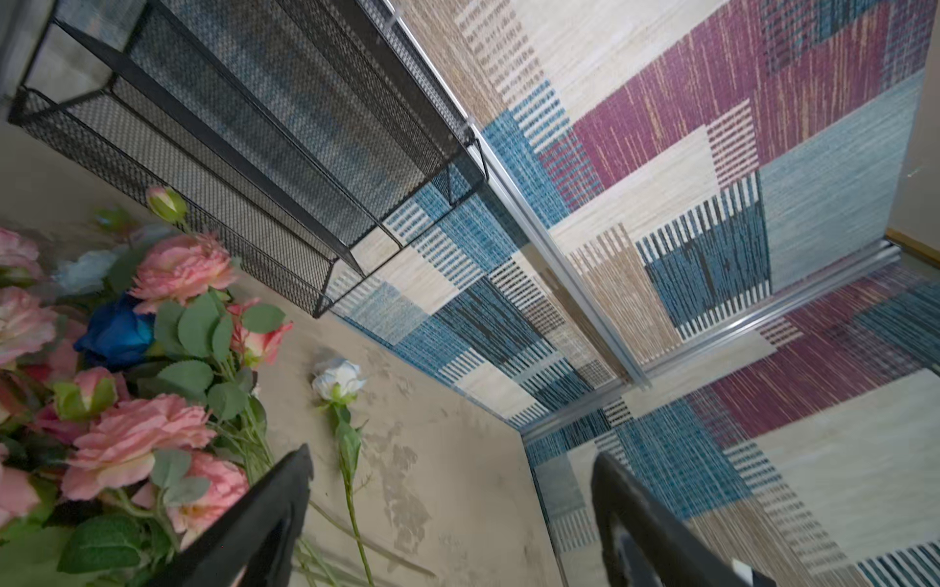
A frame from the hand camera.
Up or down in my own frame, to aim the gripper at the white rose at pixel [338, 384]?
down
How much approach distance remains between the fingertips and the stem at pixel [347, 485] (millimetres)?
~212 millimetres
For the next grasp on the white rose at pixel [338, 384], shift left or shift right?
left
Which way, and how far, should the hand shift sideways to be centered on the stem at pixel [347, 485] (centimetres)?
13.1 centimetres to the left
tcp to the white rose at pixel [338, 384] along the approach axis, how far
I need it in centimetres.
~30.2 centimetres
